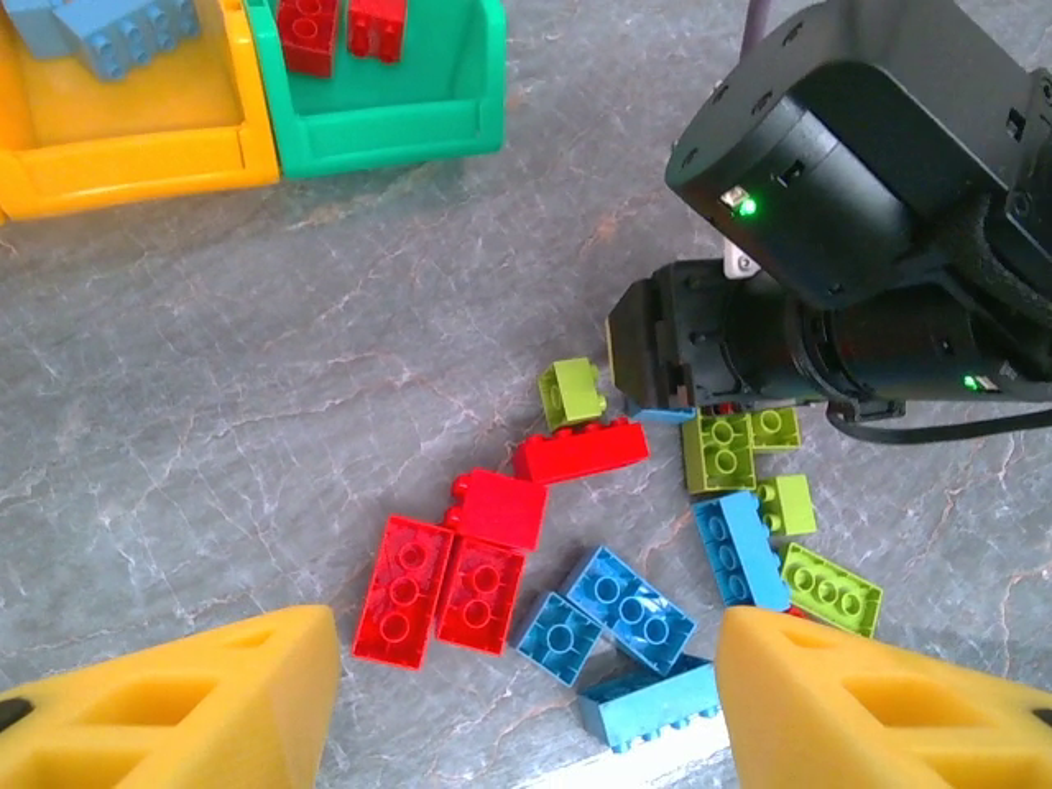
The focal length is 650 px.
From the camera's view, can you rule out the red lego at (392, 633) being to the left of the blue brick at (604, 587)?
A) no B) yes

A) no

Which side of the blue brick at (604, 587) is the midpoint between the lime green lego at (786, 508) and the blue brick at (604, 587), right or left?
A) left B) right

B) right

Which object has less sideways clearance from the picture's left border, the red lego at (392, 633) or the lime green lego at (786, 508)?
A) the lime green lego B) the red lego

B) the red lego

